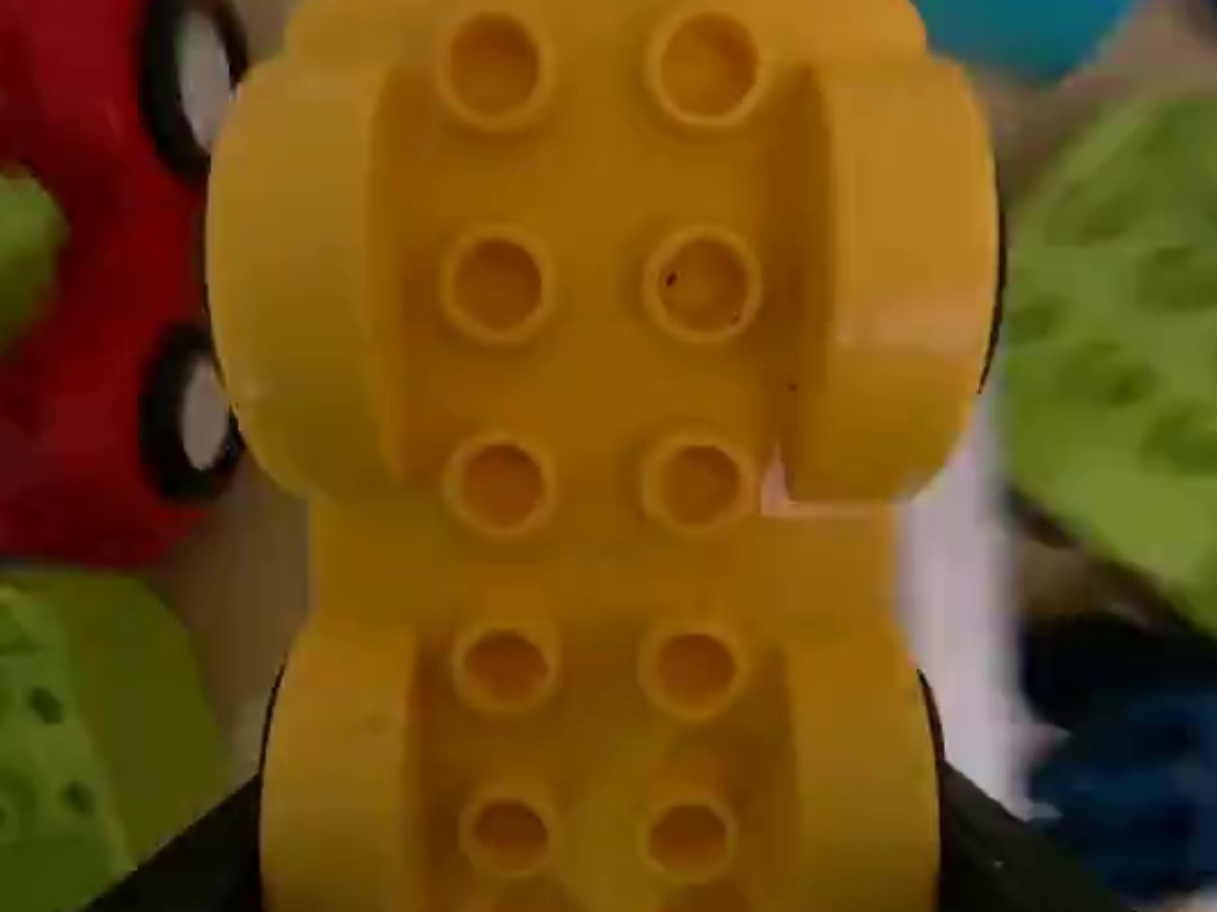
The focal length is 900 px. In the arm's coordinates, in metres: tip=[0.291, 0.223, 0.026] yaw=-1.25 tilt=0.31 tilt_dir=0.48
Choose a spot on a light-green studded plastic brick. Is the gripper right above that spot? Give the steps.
Light-green studded plastic brick: pixel (1199, 376)
Where the gripper would land: (601, 800)
Offset right in the image: about 0.076 m
Offset up in the image: about 0.043 m
Image right, in the arm's axes = (cos(yaw), sin(yaw)) = (cos(-1.25), sin(-1.25)) = (0.315, -0.949)
Image up, in the arm's axes = (-sin(yaw), cos(yaw)) = (0.949, 0.315)
Move = offset right * image right + offset up * image up = 0.076 * (0.315, -0.949) + 0.043 * (0.949, 0.315) = (0.065, -0.059) m
Goal = tip + move = (0.291, 0.223) + (0.065, -0.059) = (0.356, 0.164) m
Length of the move = sqrt(0.065^2 + (-0.059)^2) = 0.088 m
Lined up (within 0.02 m)? 0.088 >= 0.02, so no
